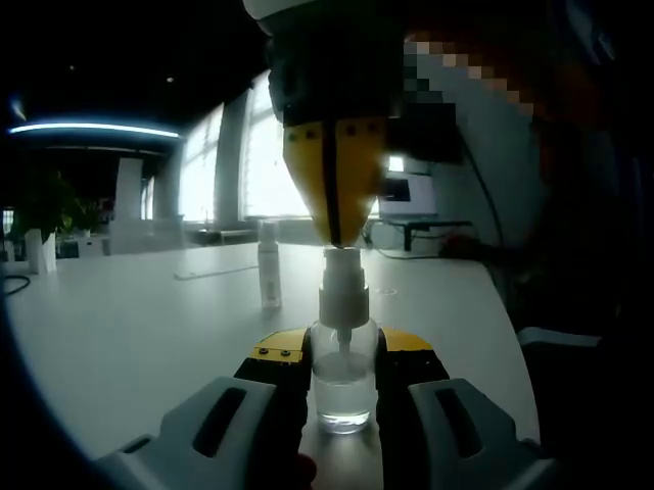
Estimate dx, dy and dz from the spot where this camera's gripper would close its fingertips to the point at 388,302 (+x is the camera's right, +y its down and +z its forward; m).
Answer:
(0.092, 0.045, 0.176)

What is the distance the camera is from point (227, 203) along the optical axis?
240.6cm

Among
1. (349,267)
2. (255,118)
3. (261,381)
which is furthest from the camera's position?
(255,118)

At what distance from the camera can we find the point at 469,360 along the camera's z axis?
13.0 cm

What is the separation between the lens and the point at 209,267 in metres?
0.56

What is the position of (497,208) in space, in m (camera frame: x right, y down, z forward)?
(0.709, -0.120, 0.703)

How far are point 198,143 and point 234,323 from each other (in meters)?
3.76

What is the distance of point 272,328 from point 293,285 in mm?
189

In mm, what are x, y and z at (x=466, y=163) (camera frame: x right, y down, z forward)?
(665, -352, 848)

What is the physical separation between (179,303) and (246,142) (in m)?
2.39

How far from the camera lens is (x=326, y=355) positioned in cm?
8.3

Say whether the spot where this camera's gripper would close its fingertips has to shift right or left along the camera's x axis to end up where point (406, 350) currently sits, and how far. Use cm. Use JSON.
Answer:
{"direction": "right", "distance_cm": 3.5}

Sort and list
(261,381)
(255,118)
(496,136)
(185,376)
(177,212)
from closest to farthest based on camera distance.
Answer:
(261,381) → (185,376) → (496,136) → (255,118) → (177,212)

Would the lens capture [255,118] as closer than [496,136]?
No

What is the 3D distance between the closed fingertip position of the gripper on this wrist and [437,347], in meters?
0.12

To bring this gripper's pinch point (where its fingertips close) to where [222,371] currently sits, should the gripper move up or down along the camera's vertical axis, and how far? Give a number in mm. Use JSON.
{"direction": "down", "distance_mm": 57}

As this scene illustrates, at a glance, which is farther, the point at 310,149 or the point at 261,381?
the point at 310,149

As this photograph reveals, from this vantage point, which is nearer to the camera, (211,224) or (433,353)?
(433,353)

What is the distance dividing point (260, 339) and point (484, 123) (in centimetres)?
114.5

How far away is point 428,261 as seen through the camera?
602mm

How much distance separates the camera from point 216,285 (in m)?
0.40

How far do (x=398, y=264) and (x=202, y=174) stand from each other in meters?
3.20

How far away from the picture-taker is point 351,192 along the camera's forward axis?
86 millimetres

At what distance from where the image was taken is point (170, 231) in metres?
0.94

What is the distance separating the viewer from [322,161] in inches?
3.41

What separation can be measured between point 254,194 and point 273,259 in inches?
80.05

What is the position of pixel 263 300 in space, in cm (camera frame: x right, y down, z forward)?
(-9.1, 8.9, 29.1)
